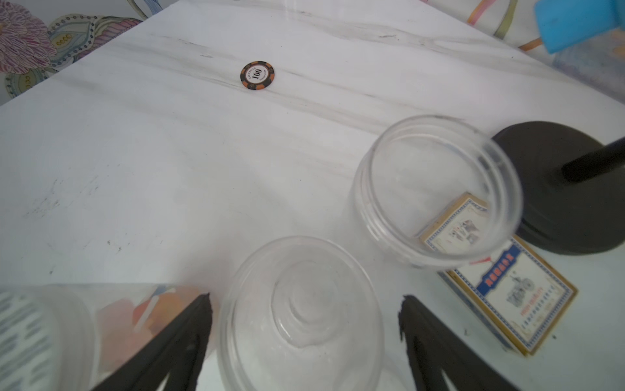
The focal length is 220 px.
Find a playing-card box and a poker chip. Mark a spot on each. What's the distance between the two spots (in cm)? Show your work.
Playing-card box: pixel (513, 294), depth ≈ 14.8 cm
Poker chip: pixel (257, 76), depth ≈ 25.4 cm
Offset in the image plane ≈ 27.3 cm
Depth offset = 25.4 - 14.8 = 10.6 cm
Straight-line distance = √(offset in the image plane² + depth offset²) = √(27.3² + 10.6²) = 29.3 cm
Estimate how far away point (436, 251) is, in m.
0.160
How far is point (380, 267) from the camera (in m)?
0.174
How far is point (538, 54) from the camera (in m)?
0.268
